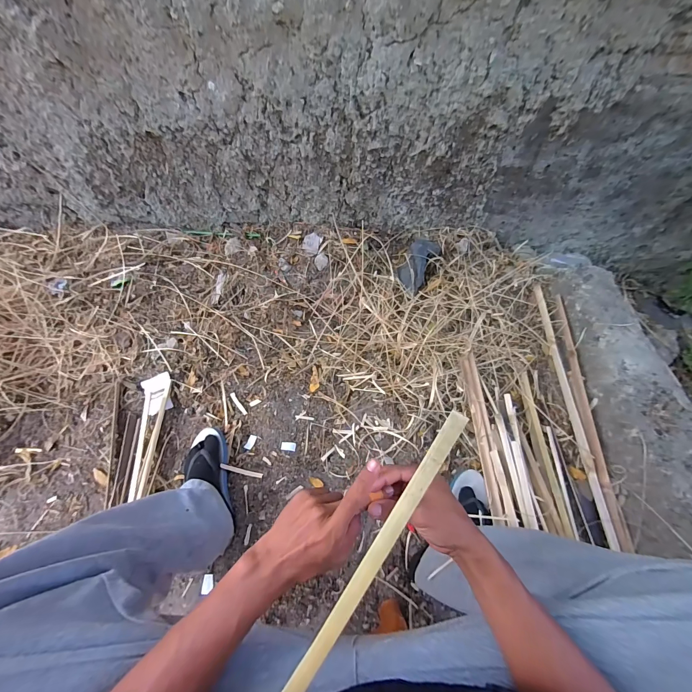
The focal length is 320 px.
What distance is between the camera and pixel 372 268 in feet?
3.29

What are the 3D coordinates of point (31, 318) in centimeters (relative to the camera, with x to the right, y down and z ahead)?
(-84.6, -7.5, 85.0)

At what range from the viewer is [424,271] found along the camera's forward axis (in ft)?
3.15

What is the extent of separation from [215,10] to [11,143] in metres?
0.63

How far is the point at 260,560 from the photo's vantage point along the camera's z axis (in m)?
0.33

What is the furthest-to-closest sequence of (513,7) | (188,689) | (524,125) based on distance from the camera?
(524,125), (513,7), (188,689)

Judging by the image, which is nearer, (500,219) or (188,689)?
(188,689)

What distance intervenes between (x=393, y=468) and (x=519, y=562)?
12.88 inches

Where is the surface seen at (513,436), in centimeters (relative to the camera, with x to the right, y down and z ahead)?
(41.5, 22.5, 78.5)

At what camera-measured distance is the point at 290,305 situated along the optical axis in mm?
952

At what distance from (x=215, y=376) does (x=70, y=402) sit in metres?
0.36

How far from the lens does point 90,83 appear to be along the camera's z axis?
0.71m

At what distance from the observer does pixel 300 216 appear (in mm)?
1016

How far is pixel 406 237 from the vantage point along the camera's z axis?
1.06 meters

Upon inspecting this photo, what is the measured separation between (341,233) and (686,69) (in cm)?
92.4

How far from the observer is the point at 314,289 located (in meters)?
0.98

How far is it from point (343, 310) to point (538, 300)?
591 millimetres

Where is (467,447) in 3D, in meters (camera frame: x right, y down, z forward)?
(0.308, 0.257, 0.801)

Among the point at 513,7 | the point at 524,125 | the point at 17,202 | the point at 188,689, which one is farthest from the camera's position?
the point at 17,202

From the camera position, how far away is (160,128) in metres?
0.78

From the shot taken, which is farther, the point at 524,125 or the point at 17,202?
the point at 17,202

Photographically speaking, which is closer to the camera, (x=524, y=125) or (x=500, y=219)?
(x=524, y=125)

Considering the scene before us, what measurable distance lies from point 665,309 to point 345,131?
145.1 centimetres
